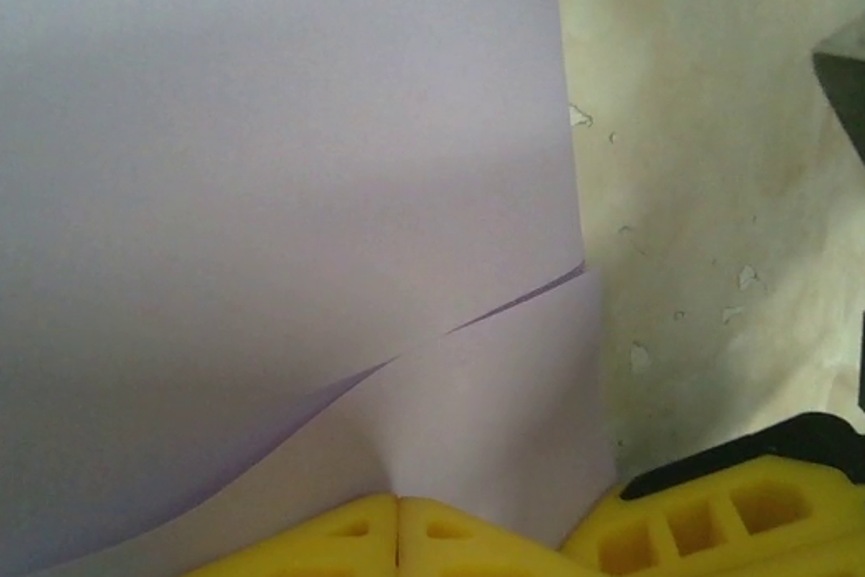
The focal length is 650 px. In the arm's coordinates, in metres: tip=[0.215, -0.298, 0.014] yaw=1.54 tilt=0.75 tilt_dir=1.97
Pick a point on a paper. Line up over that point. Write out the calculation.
Paper: at (221, 149)
Where the gripper would land: (388, 525)
Error right in the image ≈ -0.025 m
Error up in the image ≈ 0.053 m
Image right, in the arm's axes = (cos(yaw), sin(yaw)) = (cos(1.54), sin(1.54)) = (0.031, 1.000)
Image up, in the arm's axes = (-sin(yaw), cos(yaw)) = (-1.000, 0.031)
Move = error right × image right + error up × image up = -0.025 × (0.031, 1.000) + 0.053 × (-1.000, 0.031) = (-0.054, -0.023) m
Goal = tip + move = (0.215, -0.298) + (-0.054, -0.023) = (0.161, -0.321) m
Distance to move = √((-0.054)² + (-0.023)²) = 0.059 m
Lined up to begin with (within 0.02 m)? 0.059 ≥ 0.02, so no
